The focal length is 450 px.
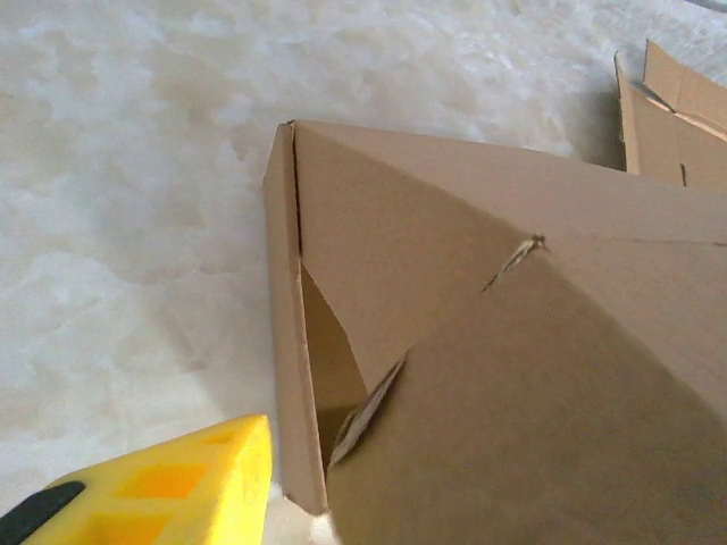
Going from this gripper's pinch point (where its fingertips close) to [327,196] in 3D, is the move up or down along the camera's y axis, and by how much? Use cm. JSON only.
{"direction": "up", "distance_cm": 6.0}

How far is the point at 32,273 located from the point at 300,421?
0.413 ft

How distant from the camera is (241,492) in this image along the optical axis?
7.2 cm

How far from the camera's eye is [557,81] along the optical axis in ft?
1.156

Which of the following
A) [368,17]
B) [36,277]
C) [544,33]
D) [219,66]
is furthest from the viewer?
[544,33]

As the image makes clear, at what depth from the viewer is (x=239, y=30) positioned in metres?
0.256

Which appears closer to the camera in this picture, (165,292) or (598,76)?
(165,292)

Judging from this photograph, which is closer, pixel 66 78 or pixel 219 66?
pixel 66 78

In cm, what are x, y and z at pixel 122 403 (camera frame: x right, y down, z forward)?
(-9.4, 5.1, 17.9)

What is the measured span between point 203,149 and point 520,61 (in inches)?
10.11

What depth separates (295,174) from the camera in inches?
6.72

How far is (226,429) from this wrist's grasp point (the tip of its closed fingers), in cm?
2.8

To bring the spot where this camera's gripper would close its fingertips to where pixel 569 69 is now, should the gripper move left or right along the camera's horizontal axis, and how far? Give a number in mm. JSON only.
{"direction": "right", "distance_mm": 175}

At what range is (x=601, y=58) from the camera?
1.268 feet

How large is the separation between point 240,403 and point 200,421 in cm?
1.8

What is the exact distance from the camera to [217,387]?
0.194m

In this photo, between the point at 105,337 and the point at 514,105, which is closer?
the point at 105,337

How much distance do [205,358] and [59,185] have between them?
100mm

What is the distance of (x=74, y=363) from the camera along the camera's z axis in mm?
177

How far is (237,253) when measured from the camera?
0.215m

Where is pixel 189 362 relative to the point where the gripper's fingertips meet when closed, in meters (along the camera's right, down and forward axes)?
(-0.073, 0.003, 0.099)

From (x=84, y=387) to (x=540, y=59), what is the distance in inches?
14.90

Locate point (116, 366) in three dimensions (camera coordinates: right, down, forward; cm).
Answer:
(-9.8, 3.7, 18.2)

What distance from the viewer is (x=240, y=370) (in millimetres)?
199

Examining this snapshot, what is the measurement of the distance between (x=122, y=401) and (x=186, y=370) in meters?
0.027

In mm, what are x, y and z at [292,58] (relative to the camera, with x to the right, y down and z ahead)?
(-38, -129, 264)

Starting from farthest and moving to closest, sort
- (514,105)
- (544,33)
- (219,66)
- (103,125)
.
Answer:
(544,33) > (514,105) > (219,66) > (103,125)
